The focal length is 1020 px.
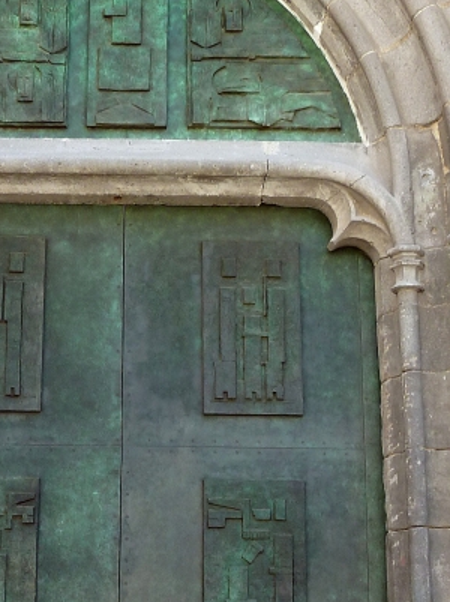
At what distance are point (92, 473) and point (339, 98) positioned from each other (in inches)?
77.0

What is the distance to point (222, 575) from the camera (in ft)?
12.9

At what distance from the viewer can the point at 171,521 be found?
13.1 ft

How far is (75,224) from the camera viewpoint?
4393 mm

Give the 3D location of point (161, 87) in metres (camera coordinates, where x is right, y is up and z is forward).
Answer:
(-0.28, 0.91, 4.54)

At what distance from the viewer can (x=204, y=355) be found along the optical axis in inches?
166

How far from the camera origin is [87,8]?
4.65 meters

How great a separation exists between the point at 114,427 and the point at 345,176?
140 cm

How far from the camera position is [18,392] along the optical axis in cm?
409

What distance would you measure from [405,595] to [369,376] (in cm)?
91

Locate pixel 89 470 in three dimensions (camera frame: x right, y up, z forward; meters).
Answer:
(-0.54, -0.68, 4.03)

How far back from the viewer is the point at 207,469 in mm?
4078

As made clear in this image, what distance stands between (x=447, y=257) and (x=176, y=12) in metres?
1.63

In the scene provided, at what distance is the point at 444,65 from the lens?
14.1ft

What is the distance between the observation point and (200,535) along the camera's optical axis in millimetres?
3995

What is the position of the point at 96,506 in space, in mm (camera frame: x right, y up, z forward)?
(-509, -817, 3989)

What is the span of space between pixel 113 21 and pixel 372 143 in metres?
1.25

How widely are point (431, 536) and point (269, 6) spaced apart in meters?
2.42
